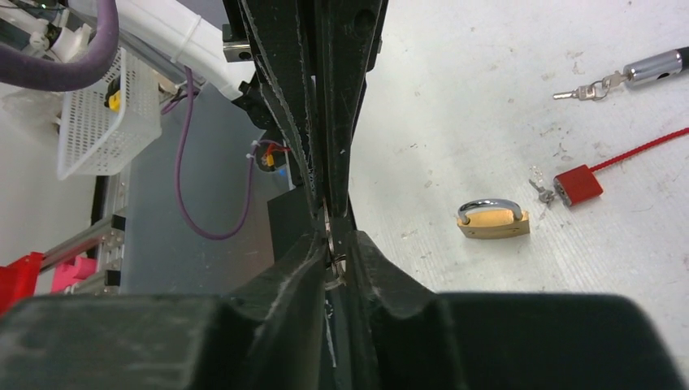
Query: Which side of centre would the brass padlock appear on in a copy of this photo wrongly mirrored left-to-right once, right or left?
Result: left
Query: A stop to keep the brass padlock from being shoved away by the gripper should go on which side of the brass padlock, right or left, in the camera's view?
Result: right
